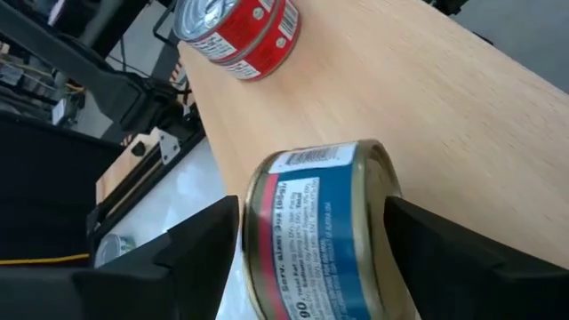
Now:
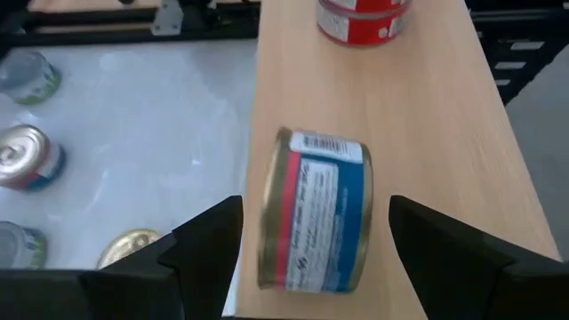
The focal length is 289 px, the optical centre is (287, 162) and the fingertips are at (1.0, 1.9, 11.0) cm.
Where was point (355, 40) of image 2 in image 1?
[265, 67]
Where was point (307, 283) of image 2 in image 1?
out of view
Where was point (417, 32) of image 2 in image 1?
[313, 12]
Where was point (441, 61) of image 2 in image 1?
[350, 18]
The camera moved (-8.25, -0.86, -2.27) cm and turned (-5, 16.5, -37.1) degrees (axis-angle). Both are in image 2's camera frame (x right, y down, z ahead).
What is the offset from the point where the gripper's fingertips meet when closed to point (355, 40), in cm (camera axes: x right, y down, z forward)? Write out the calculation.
Match in image 1: (265, 67)
Lens distortion: small
With the camera's turn undone = (265, 67) rotated by (5, -16.5, 37.1) degrees = (258, 16)
Parallax in x = 258 − 355 = -97 px
Pixels from centre = 258 − 287 = -29 px
Depth = (focal length × move right − pixels from centre × move ahead) / parallax = (289 × (-8.25) − (-29) × (-2.27)) / (-97) = (-2384.25 − 65.83) / (-97) = -2450.08 / (-97) = 25.3 cm
Right of the camera = (x − centre x) × depth / focal length = (355 − 287) × 25.3 / 289 = 6.0 cm
Down from the camera = (y − centre y) × depth / focal length = (40 − 162) × 25.3 / 289 = -10.7 cm
Offset = (right, down, depth) − fingertips = (6.0, -10.7, 25.3) − (1.0, 1.9, 11.0) = (5.0, -12.6, 14.3) cm
Would the fingertips close on that exact spot? no
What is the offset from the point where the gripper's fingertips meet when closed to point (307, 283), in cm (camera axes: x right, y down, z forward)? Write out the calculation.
Match in image 1: out of view, so can't triangulate
Depth by eye ≈ 13.1 cm
Right of the camera = (x − centre x) × depth / focal length = (307 − 287) × 13.1 / 289 = 0.9 cm
Down from the camera = (y − centre y) × depth / focal length = (283 − 162) × 13.1 / 289 = 5.5 cm
Offset = (right, down, depth) − fingertips = (0.9, 5.5, 13.1) − (1.0, 1.9, 11.0) = (-0.1, 3.6, 2.1) cm
Would the fingertips close on that exact spot? no
